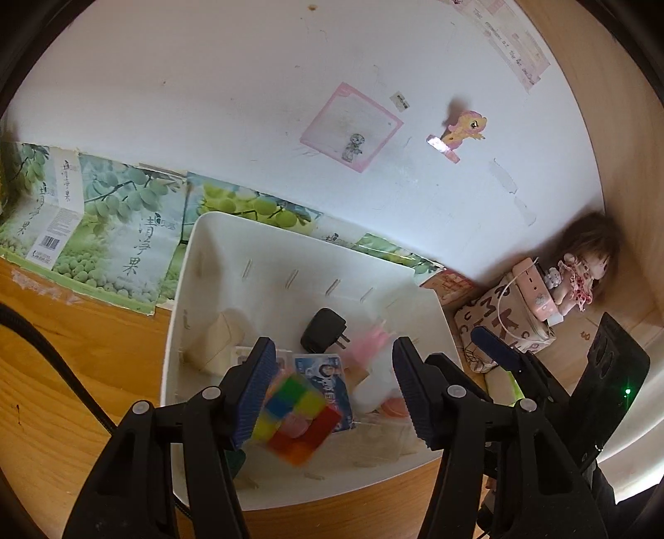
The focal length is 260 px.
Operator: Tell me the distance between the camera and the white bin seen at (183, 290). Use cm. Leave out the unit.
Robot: 17.1
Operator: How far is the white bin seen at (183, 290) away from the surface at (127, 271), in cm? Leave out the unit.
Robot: 12.2
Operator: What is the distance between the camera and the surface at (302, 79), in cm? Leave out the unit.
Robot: 16.3
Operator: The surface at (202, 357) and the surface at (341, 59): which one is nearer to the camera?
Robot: surface at (341, 59)
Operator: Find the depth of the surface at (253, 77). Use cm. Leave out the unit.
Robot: 15.4
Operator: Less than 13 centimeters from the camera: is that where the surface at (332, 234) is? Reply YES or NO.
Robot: NO
